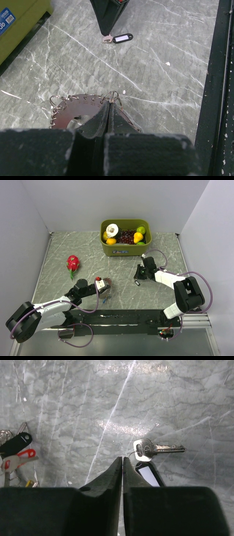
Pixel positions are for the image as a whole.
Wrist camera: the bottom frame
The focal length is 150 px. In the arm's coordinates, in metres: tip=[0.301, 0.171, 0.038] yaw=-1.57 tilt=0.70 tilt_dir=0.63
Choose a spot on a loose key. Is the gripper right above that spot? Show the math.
Loose key: pixel (158, 448)
Going straight down, the gripper lands at: (134, 450)
Gap right in the image: about 0.027 m
Gap up in the image: about 0.007 m
Image right, in the arm's axes = (cos(yaw), sin(yaw)) = (cos(-1.57), sin(-1.57)) = (0.001, -1.000)
Image up, in the arm's axes = (-sin(yaw), cos(yaw)) = (1.000, 0.001)
Move = gap right * image right + gap up * image up = 0.027 * (0.001, -1.000) + 0.007 * (1.000, 0.001) = (0.007, -0.027) m
Goal = tip + move = (0.301, 0.171) + (0.007, -0.027) = (0.308, 0.144) m
Distance to move = sqrt(0.007^2 + (-0.027)^2) = 0.028 m
Lined up (within 0.02 m)? 0.028 >= 0.02, so no
